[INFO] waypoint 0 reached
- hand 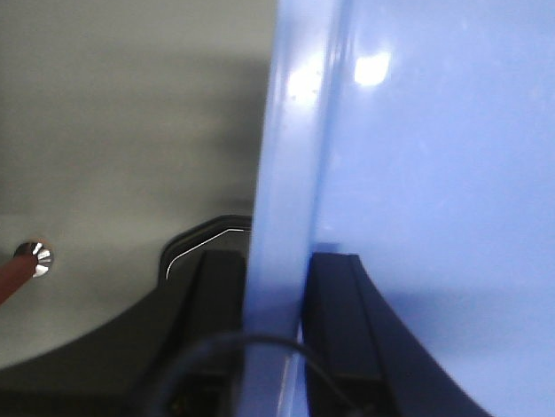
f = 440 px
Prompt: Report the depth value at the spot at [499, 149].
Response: 134 mm

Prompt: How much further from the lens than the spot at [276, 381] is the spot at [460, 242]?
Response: 29 mm

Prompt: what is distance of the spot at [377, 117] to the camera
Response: 129 mm

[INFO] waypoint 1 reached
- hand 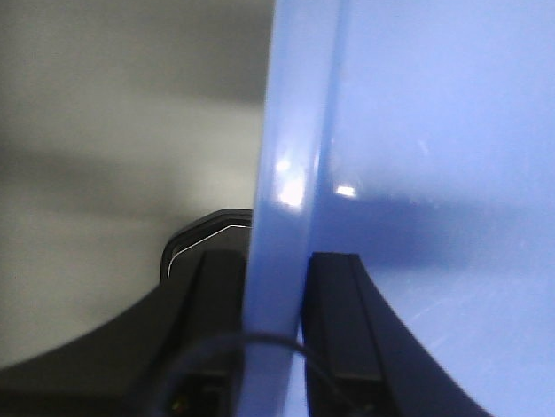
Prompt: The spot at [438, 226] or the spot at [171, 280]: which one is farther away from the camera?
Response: the spot at [438, 226]

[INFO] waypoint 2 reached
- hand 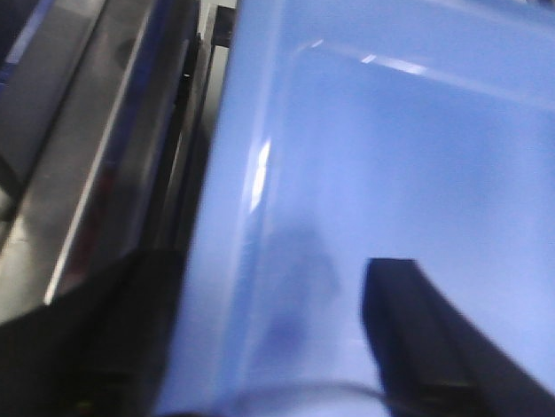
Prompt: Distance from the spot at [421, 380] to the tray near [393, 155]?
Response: 166 mm

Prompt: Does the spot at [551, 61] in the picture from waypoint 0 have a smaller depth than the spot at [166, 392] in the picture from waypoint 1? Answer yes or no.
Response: no

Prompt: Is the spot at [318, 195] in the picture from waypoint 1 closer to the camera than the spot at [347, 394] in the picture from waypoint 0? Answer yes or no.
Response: no

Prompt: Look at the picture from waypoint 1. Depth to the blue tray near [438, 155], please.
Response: 139 mm

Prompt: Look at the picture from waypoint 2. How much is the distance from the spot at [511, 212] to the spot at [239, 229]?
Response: 168 mm

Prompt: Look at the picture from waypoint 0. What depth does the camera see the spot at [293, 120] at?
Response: 98 mm

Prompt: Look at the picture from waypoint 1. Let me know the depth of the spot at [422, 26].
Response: 131 mm

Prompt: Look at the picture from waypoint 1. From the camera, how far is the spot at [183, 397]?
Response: 72 mm

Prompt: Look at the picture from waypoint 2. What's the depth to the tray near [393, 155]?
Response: 225 mm

